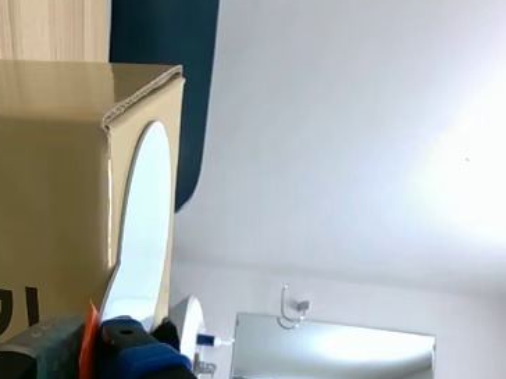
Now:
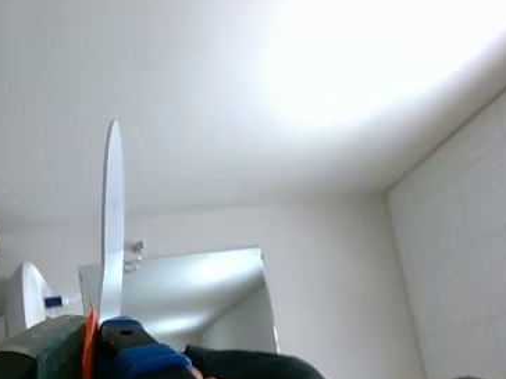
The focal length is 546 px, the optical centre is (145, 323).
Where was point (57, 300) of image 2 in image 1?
[209, 339]
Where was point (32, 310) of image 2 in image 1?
[186, 344]
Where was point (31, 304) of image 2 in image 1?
[186, 338]
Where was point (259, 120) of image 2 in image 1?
[477, 208]
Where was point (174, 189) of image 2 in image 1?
[359, 258]
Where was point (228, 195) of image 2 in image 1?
[415, 276]
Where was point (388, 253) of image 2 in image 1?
out of view
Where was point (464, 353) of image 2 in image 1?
out of view
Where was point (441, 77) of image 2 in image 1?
out of view
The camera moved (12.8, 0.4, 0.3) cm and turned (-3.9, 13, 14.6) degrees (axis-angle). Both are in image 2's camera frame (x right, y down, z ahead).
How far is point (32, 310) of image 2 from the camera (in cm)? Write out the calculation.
In image 1: (186, 344)
Lens distortion: small
With the camera's turn undone = (186, 344) rotated by (3.9, -13, -14.6) degrees = (62, 312)
Parallax in x = 62 - 32 = 30 px
Pixels from centre = 62 - 145 = -83 px
Depth = (focal length * move right - pixels from centre * move ahead) / parallax = (546 * 12.8 - (-83) * 0.3) / 30 = (6988.8 - (-24.9)) / 30 = 7013.7 / 30 = 233.8 cm
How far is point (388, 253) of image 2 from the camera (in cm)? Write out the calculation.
In image 1: out of view, so can't triangulate
Depth ~ 267.0 cm
